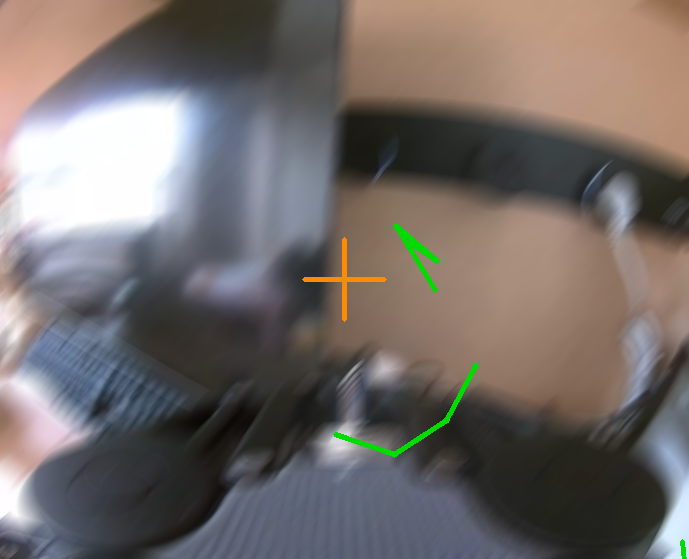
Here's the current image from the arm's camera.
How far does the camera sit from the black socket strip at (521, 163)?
0.259 meters
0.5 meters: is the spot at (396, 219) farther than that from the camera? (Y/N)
N
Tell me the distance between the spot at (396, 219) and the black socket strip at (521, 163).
0.145 meters
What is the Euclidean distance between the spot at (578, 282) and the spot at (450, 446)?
0.323 meters
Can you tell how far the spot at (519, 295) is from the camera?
0.322 meters
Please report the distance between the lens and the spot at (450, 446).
0.061 meters
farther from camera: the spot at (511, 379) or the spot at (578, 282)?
the spot at (511, 379)
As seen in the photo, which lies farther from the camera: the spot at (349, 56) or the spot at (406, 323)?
the spot at (406, 323)
